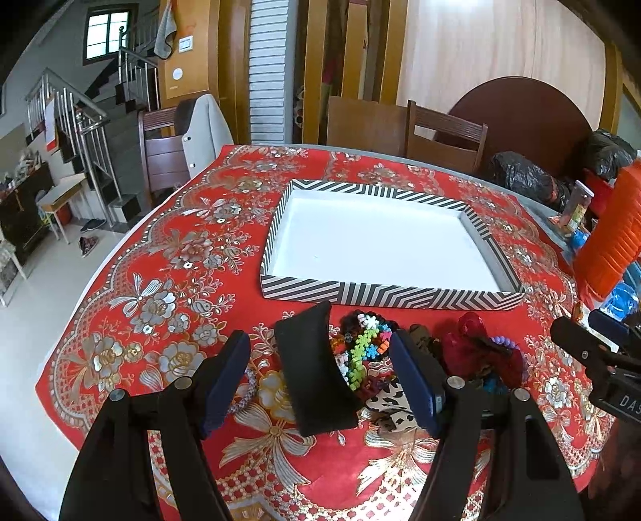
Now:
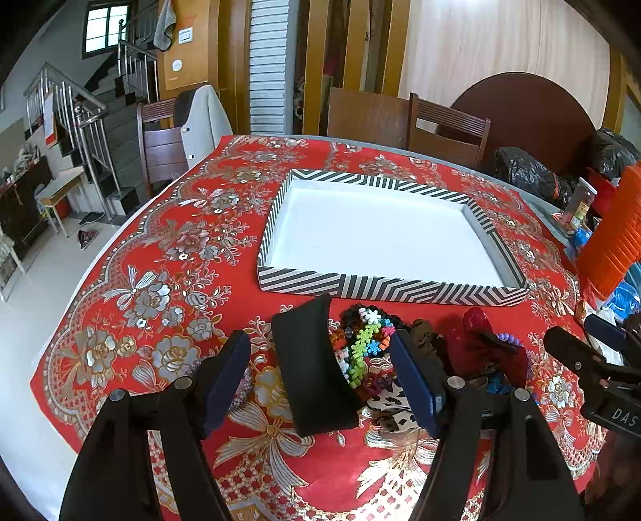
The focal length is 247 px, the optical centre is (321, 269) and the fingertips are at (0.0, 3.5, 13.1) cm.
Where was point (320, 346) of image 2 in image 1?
[321, 350]
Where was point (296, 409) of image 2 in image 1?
[298, 410]
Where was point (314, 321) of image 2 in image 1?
[315, 327]
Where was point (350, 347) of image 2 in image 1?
[349, 351]
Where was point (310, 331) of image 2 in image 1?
[311, 336]
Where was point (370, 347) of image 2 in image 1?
[369, 351]
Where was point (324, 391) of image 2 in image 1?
[325, 393]
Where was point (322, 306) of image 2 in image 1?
[323, 313]
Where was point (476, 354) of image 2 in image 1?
[471, 358]
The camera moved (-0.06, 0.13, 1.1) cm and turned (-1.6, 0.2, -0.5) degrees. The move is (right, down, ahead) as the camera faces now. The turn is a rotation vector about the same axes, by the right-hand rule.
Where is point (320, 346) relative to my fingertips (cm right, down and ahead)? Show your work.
Match in image 1: (321, 350)
Lens distortion: small
Corrected for the turn = (321, 350) rotated by (1.6, -0.2, 0.5) degrees = (319, 342)
Shift in y = 342 − 346 = -4 px, too small to triangulate
Estimated depth ≈ 17.2 cm
Right of the camera ≈ 0.0 cm
Down from the camera ≈ 5.5 cm
Offset = (right, down, depth) − fingertips = (0.0, 5.5, 17.2) − (0.0, 3.5, 13.1) = (0.0, 2.0, 4.1) cm
If I closed now, would that point be between the fingertips? no
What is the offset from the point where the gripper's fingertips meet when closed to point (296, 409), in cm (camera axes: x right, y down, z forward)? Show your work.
Match in image 1: (298, 410)
Lens distortion: too large to triangulate
Estimated depth ≈ 15.1 cm
Right of the camera ≈ -1.7 cm
Down from the camera ≈ 9.7 cm
Offset = (right, down, depth) − fingertips = (-1.7, 9.7, 15.1) − (0.0, 3.5, 13.1) = (-1.7, 6.2, 2.0) cm
If I closed now, would that point be between the fingertips? no
